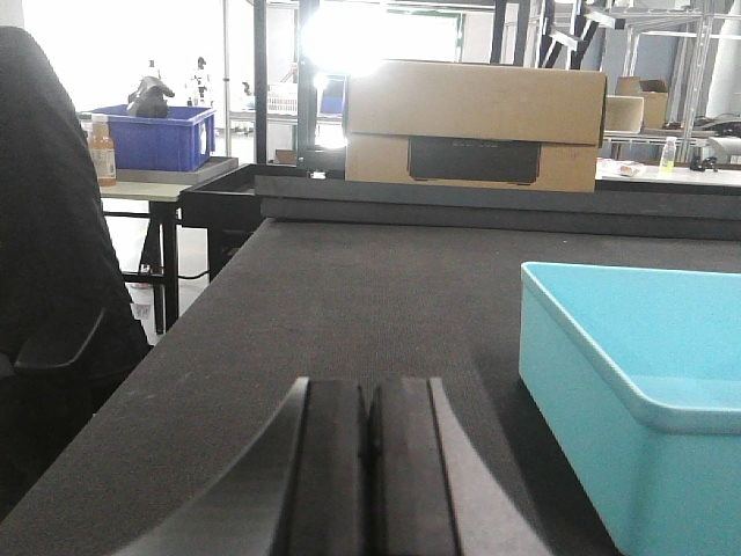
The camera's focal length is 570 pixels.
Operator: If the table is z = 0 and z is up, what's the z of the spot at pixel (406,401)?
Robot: 0.185 metres
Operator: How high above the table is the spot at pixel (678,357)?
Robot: 0.017 metres
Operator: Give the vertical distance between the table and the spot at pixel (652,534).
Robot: 0.024 metres
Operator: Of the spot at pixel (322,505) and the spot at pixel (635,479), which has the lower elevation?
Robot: The spot at pixel (635,479)
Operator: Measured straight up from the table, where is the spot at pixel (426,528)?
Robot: 0.184 metres
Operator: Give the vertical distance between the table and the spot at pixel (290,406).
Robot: 0.184 metres
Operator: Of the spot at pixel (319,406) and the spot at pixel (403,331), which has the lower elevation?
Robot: The spot at pixel (403,331)
